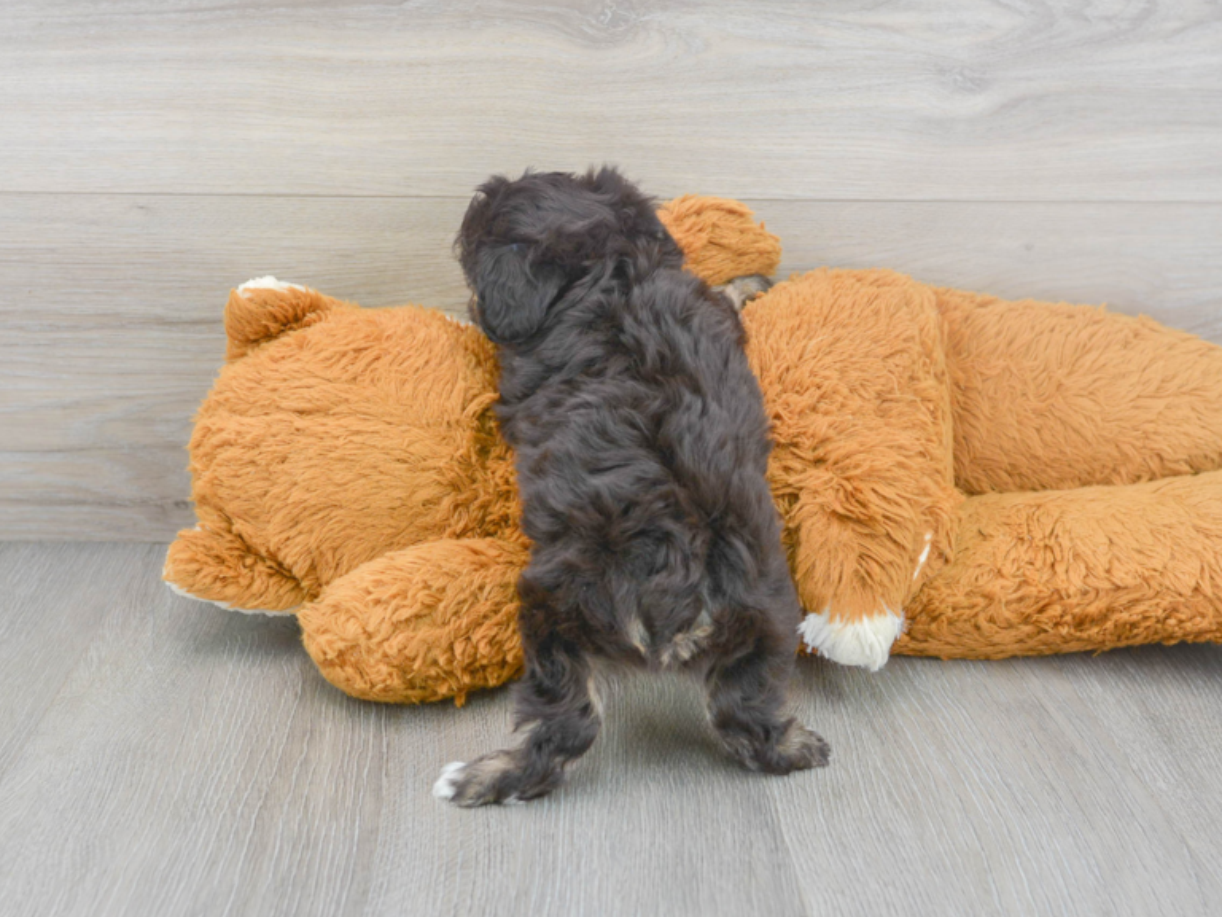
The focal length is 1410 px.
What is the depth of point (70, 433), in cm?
91.2
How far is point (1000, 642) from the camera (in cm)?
78.5
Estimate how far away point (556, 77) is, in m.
0.85
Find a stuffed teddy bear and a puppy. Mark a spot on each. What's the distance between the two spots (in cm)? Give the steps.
Stuffed teddy bear: pixel (861, 483), depth ≈ 73.0 cm
Puppy: pixel (629, 478), depth ≈ 66.6 cm
Gap across the image ≈ 12.0 cm
Depth gap = 73.0 − 66.6 = 6.4 cm
Distance = √(gap across the image² + depth gap²) = √(12.0² + 6.4²) = 13.6 cm
